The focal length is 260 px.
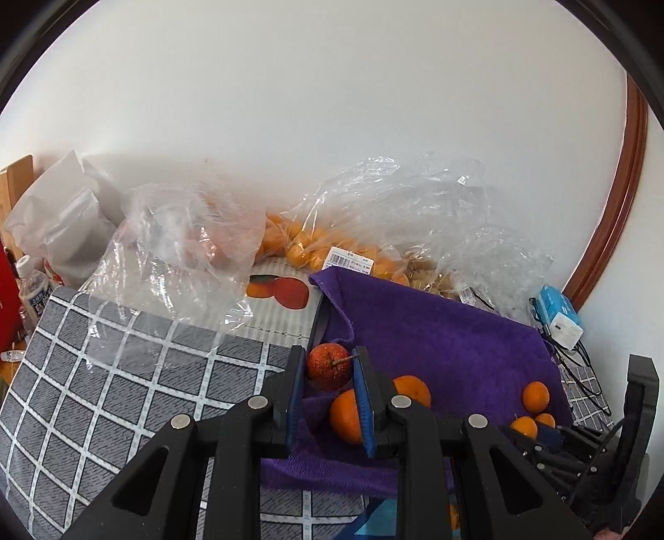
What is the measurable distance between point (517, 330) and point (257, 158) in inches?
18.04

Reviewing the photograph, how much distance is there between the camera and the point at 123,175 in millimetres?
325

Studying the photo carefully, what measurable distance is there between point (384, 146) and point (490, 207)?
0.692ft

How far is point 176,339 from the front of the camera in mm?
187

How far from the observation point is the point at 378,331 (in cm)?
26.4

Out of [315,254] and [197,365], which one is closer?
[197,365]

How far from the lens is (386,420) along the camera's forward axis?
0.071m

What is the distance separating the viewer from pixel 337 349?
11.7 centimetres

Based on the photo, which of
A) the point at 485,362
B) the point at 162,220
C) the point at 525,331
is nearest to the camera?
the point at 162,220

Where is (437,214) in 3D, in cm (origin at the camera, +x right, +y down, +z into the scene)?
(16.3, -11.1, 34.7)

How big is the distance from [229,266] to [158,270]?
0.073m

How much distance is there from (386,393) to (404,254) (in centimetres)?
30.2

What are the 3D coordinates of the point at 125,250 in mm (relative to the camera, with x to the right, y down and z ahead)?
(-201, -38, 192)

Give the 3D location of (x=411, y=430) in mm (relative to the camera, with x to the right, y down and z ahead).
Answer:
(23, 40, 62)

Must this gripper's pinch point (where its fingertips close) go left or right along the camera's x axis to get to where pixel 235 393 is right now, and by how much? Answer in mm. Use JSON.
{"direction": "left", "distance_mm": 70}

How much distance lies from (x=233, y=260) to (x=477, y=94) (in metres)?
0.424

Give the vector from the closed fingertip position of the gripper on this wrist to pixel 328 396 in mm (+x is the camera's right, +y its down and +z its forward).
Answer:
(1, 42, 41)

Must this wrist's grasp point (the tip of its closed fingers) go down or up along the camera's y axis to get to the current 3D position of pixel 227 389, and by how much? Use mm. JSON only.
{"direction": "down", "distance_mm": 42}

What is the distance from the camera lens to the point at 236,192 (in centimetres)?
36.3

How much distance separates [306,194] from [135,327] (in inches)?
11.59

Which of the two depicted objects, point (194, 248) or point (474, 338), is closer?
point (194, 248)

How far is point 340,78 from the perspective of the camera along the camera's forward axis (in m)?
0.266

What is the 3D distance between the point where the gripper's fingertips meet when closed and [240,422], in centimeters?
7.0

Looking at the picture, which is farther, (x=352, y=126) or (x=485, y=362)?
(x=352, y=126)

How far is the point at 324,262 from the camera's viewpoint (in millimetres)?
316

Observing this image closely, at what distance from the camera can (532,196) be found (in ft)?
1.146

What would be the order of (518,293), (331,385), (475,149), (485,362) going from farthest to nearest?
(518,293) → (475,149) → (485,362) → (331,385)
